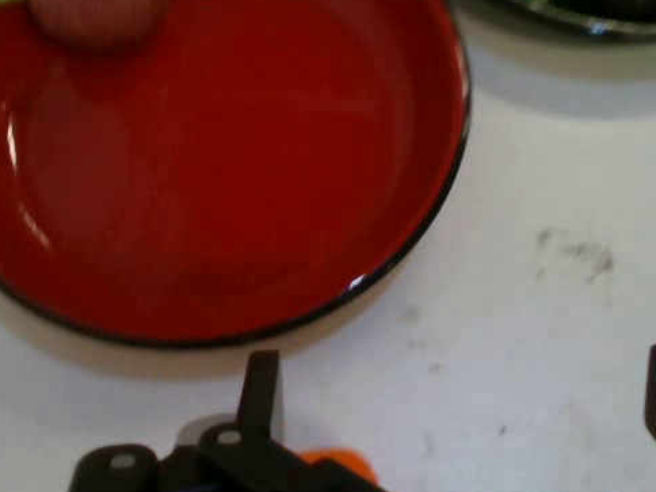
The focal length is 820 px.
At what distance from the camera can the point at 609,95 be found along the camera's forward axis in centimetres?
41.0

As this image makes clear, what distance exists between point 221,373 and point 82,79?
0.549ft

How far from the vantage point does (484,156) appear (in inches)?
15.63

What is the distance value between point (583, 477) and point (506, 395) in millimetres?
43

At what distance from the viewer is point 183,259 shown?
14.66 inches

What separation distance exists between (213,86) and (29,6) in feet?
0.32

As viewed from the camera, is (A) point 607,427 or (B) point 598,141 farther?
(B) point 598,141

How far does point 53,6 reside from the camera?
14.92 inches

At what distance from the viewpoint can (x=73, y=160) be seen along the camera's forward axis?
39.1cm

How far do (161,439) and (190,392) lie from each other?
0.02 m

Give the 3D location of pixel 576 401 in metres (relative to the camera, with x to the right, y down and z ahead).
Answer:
(0.105, 0.066, 0.351)

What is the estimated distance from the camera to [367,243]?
36.5 cm

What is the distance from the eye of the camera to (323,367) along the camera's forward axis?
1.170 ft

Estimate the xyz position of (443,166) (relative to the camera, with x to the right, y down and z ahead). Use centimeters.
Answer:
(5.0, -3.5, 35.4)

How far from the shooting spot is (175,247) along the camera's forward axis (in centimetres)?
37.5

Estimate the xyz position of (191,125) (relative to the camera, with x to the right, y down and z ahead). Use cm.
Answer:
(-6.7, -5.9, 40.0)

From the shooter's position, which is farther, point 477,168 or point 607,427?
point 477,168

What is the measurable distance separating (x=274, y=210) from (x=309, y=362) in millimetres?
74

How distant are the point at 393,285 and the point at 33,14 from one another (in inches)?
8.47

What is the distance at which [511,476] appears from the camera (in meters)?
0.34

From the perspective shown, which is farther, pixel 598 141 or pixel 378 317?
pixel 598 141
